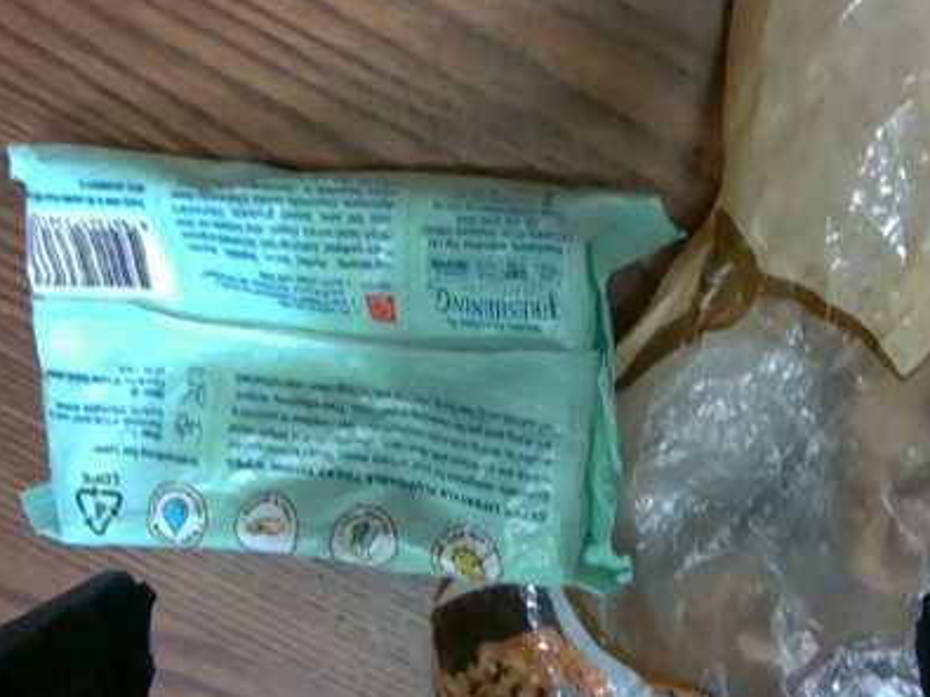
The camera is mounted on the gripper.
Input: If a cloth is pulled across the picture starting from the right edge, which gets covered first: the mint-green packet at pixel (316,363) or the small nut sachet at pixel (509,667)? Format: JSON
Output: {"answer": "the small nut sachet"}
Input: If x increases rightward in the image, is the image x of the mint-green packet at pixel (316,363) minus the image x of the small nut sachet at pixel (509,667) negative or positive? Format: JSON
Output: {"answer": "negative"}
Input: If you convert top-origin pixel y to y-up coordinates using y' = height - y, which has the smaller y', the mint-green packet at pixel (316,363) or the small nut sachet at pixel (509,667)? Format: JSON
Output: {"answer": "the small nut sachet"}
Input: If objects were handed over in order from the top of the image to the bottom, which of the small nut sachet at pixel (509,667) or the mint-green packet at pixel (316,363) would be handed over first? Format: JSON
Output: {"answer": "the mint-green packet"}
